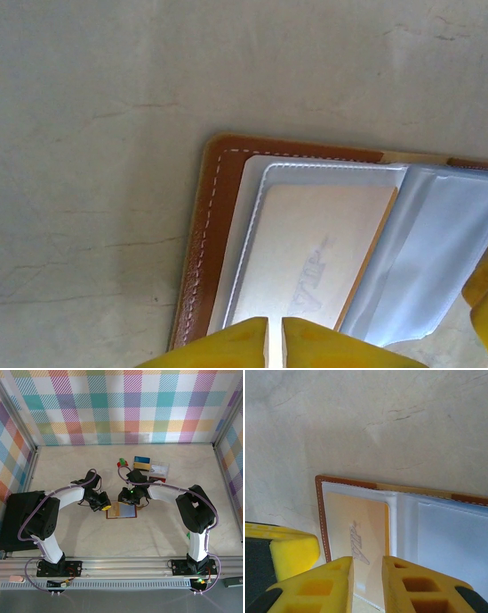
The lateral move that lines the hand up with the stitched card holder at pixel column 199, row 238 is 20 millimetres to the left.
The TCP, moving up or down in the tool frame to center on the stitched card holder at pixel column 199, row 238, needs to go 23 millimetres up.
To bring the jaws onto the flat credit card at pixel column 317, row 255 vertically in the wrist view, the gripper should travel 6 millimetres up.
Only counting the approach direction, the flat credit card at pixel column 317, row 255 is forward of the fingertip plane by 28 millimetres.
